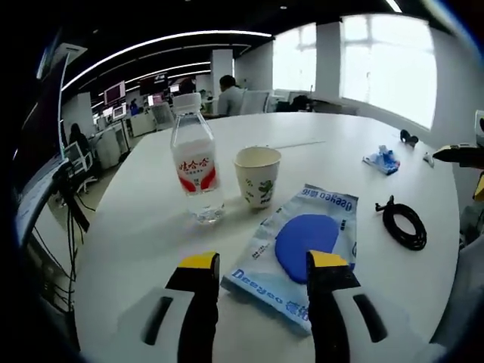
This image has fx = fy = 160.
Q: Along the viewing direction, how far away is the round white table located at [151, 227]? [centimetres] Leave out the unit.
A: 21.5
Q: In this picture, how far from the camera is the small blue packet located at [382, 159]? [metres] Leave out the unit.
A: 0.347
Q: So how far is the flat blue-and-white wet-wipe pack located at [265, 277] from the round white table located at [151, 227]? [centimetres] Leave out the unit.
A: 19.5
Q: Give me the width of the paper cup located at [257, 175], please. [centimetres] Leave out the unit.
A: 5.6
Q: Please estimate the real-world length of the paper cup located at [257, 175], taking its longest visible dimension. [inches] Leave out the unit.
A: 3.8
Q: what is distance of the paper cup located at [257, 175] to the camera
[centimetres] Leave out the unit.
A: 20.9
